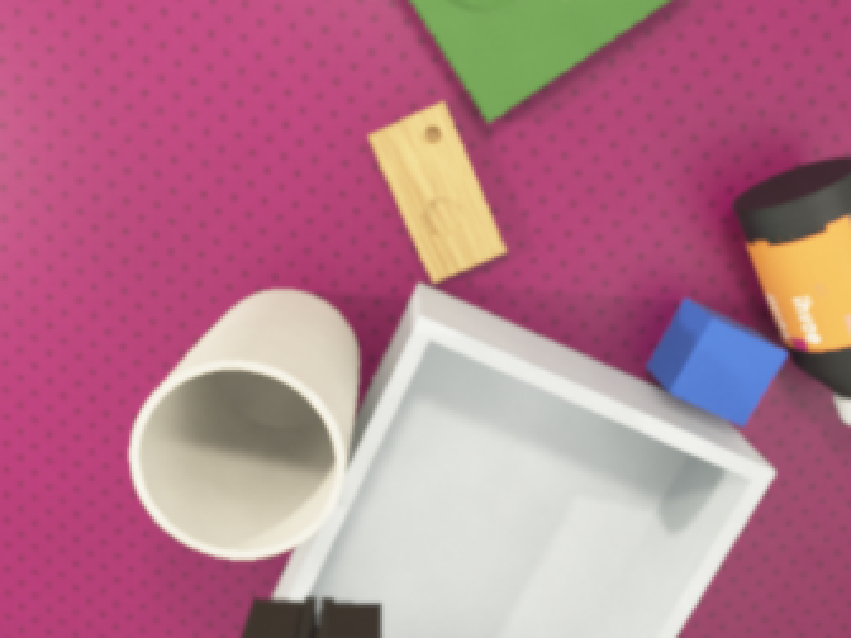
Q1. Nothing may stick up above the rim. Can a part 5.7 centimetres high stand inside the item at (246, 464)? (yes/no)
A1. yes

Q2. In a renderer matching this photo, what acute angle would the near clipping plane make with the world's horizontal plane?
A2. 15 degrees

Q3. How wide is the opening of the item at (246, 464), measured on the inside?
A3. 7.2 centimetres

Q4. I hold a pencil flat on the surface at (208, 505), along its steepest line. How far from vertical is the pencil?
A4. 0 degrees

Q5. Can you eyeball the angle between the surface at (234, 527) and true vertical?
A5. 0 degrees

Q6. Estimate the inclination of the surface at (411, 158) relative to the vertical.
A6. 90 degrees

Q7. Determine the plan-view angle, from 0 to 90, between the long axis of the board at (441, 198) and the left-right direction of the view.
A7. 67 degrees

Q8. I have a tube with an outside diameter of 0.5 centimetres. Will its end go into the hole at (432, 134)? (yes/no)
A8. yes

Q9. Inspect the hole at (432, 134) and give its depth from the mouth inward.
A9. 0.5 centimetres

